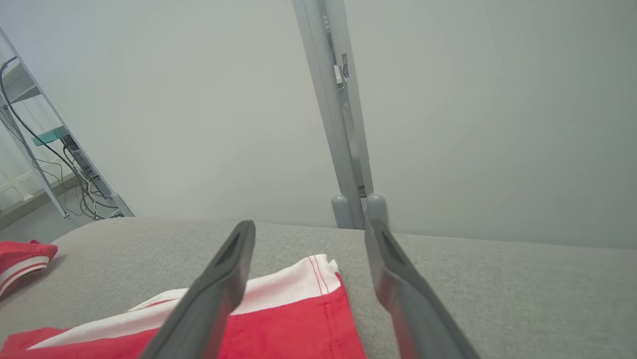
Of the rack near (19, 94) and the grey post near (335, 94), the more remote from the camera is the rack.
Of the spot at (35, 199) and the spot at (169, 200), the more remote from the camera is the spot at (35, 199).
Of the spot at (98, 129) and the spot at (394, 199), the more remote from the camera is the spot at (98, 129).
Of the spot at (354, 138) and the spot at (581, 336), the more remote from the camera is the spot at (354, 138).
